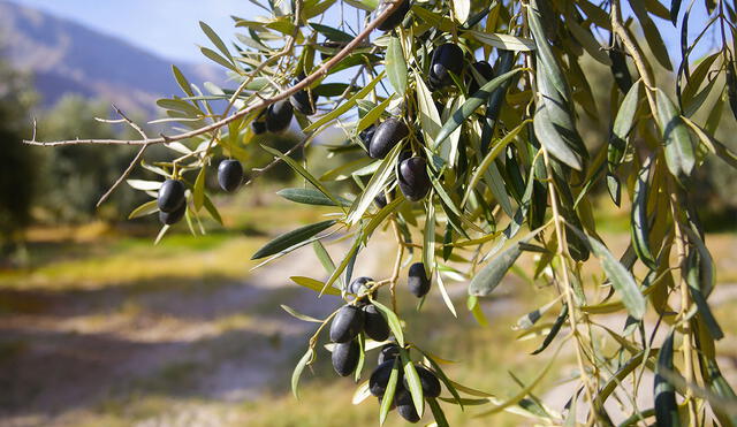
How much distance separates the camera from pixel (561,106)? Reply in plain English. Close to 0.329 m.
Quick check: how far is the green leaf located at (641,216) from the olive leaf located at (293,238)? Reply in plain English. Around 0.180 m.
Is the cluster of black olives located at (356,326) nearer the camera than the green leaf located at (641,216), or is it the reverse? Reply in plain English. The green leaf, it seems.
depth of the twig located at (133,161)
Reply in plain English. Depth: 0.362 m.
